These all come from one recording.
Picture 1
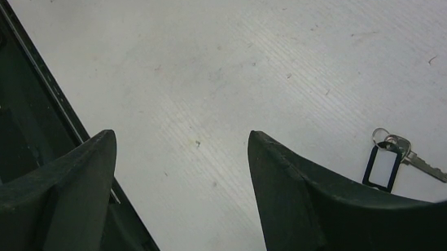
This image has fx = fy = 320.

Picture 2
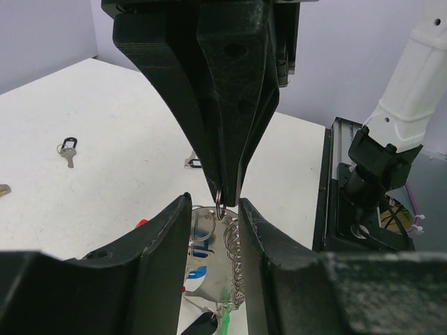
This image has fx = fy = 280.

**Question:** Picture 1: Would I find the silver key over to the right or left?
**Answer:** right

